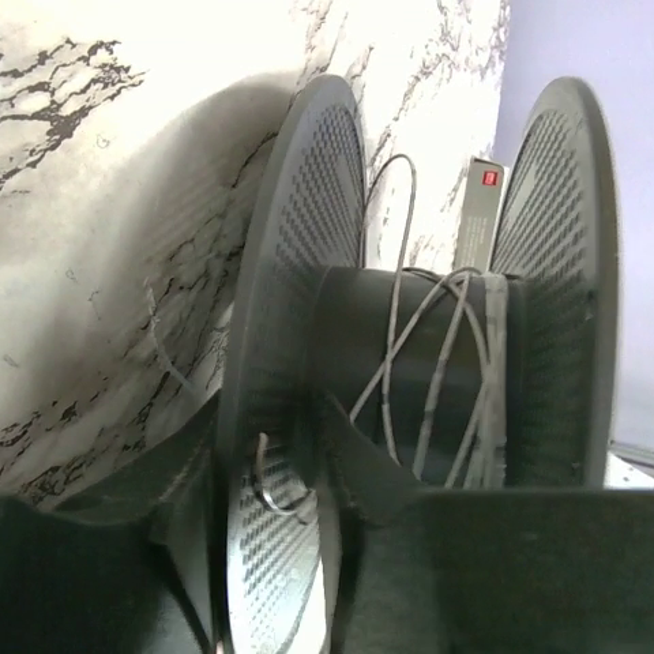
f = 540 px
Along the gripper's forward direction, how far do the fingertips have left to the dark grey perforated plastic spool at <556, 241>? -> 2.4 cm
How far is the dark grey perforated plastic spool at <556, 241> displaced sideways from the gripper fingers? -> right 7.3 cm
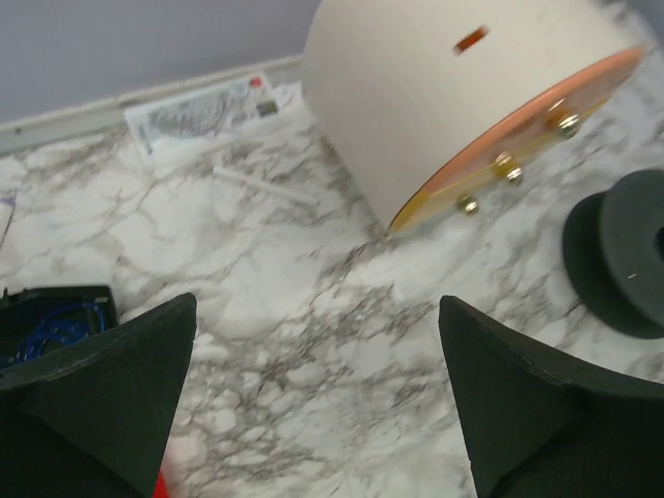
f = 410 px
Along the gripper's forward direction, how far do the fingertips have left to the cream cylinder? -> 18.5 cm
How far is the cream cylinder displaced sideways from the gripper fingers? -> right 6.4 cm
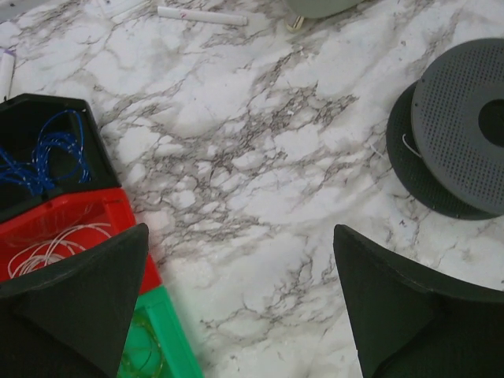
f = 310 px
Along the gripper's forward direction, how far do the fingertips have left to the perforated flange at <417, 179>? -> 17.7 cm
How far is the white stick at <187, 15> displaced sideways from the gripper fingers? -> left 8.4 cm
